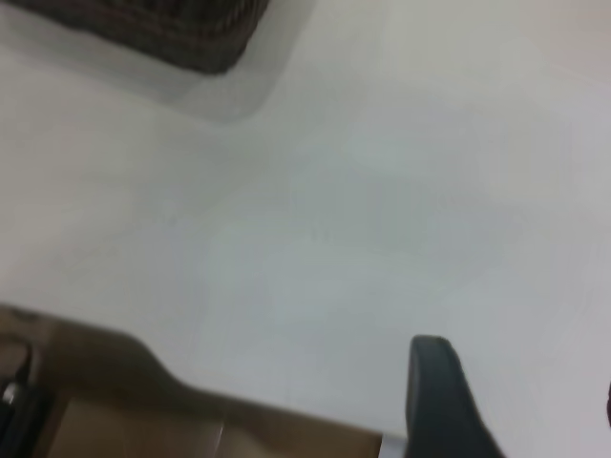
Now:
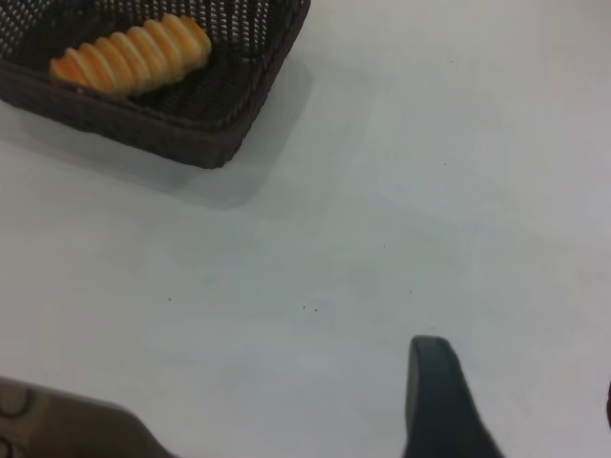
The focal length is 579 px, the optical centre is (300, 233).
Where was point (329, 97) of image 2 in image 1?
out of view
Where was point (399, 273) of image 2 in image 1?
[411, 195]
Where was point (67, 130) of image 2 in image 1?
[54, 27]
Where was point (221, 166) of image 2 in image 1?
[223, 71]
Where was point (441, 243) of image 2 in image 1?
[458, 163]
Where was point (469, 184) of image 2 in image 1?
[493, 97]
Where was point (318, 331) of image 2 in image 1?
[323, 256]
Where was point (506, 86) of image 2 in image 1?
out of view
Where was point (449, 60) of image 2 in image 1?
out of view
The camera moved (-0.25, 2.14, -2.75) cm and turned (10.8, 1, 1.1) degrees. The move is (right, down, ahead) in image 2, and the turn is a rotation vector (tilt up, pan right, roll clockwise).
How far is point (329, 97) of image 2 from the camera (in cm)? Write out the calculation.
Same point in image 1: out of view, so can't triangulate
Depth ≈ 58.0 cm
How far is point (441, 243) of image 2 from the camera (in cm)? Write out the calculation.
Same point in image 1: (458, 163)
Lens distortion: small
With the camera's turn undone = (458, 163) rotated by (-10.8, -1, -1.1) degrees = (446, 270)
Disparity in y = 270 − 243 = 27 px
Pixels from centre = 270 − 233 = 37 px
Depth = (focal length × move down − pixels from centre × move ahead) ÷ disparity = (579 × 2.14 − 37 × (-2.75)) ÷ 27 = (1239.06 − (-101.75)) ÷ 27 = 1340.81 ÷ 27 = 49.7 cm
